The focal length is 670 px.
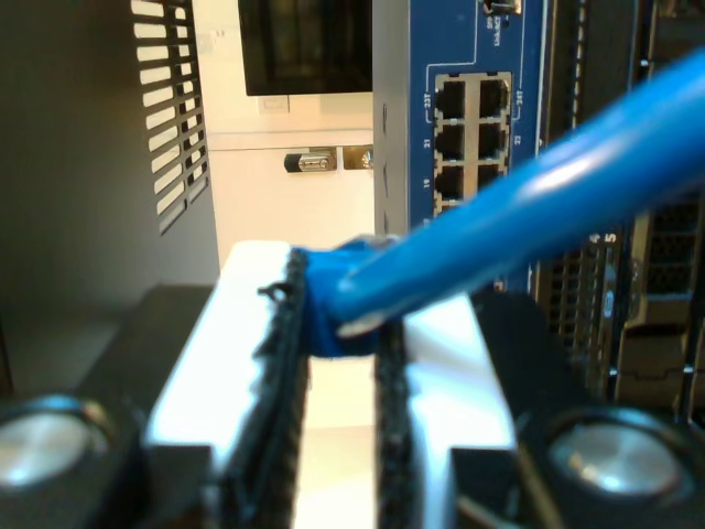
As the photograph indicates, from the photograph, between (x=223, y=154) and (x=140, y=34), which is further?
(x=223, y=154)

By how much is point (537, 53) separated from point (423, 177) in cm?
5.5

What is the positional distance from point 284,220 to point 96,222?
251.2 cm

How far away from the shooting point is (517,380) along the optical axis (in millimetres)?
74

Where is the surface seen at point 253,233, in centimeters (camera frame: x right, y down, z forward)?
(-45.3, -12.4, 285.1)

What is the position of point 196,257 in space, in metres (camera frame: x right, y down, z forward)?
(-0.139, -0.004, 0.571)

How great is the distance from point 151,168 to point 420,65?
0.274 metres

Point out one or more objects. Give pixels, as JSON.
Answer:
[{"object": "cable", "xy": [529, 211]}]

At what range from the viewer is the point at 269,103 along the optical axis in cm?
274.3

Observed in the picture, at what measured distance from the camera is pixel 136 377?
0.073 metres

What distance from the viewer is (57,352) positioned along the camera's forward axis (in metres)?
0.305

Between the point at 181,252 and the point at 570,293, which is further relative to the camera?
the point at 181,252

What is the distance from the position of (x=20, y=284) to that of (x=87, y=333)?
7.1 centimetres

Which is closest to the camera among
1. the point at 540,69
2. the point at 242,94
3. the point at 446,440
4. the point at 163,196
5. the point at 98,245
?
the point at 446,440

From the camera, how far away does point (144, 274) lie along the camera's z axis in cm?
43.1

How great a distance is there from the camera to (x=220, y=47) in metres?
2.651

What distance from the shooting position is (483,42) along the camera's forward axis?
0.729 feet

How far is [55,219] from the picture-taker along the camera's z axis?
0.305 metres
